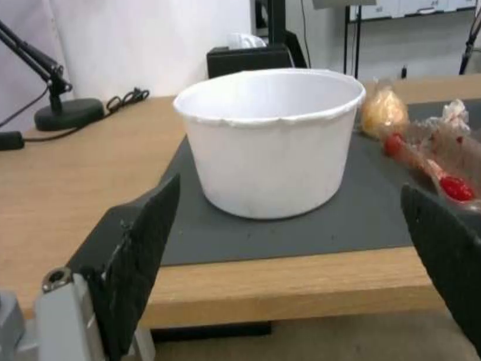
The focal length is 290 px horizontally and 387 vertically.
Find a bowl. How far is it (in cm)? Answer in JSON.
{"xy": [270, 142], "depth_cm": 27.5}
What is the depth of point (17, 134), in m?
0.556
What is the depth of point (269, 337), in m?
1.172
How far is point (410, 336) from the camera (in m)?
1.144
